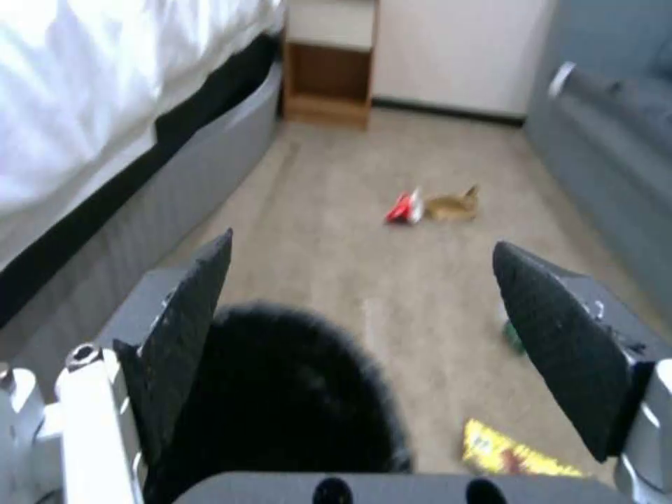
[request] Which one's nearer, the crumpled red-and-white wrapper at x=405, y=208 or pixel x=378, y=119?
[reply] crumpled red-and-white wrapper at x=405, y=208
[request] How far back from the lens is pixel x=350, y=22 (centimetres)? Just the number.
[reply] 140.7
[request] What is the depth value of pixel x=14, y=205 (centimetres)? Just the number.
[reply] 35.7
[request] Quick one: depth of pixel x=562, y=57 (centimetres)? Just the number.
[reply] 149.9
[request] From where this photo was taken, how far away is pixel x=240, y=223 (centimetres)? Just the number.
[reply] 100.6
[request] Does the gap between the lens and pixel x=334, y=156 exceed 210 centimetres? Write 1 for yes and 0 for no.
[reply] 0
